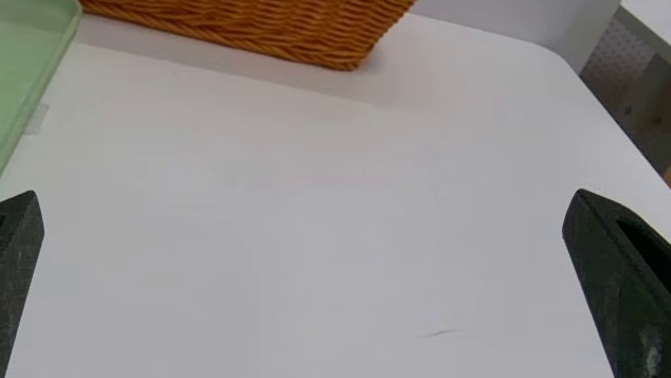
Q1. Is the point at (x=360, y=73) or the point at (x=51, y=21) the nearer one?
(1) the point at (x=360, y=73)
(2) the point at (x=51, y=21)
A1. (2) the point at (x=51, y=21)

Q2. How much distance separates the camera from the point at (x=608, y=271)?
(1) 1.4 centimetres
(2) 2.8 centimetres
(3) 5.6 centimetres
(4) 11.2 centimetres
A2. (4) 11.2 centimetres

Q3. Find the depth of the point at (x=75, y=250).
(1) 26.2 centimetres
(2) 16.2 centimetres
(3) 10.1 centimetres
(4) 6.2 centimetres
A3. (1) 26.2 centimetres

